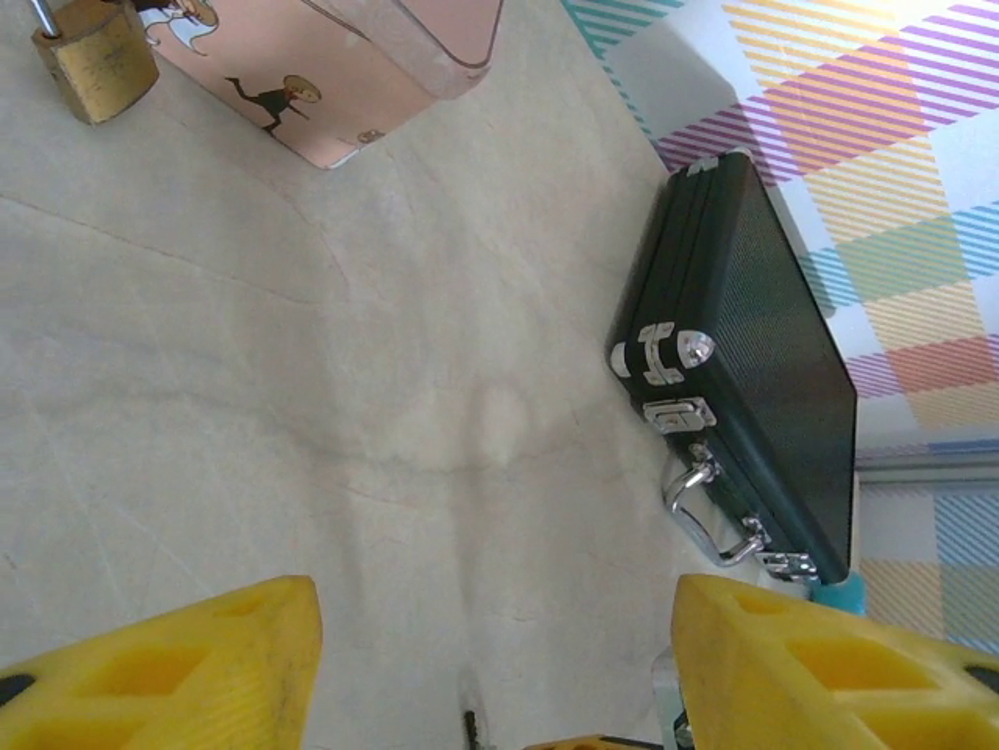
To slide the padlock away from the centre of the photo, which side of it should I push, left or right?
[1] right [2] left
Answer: [1]
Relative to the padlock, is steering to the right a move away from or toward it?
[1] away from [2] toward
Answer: [1]
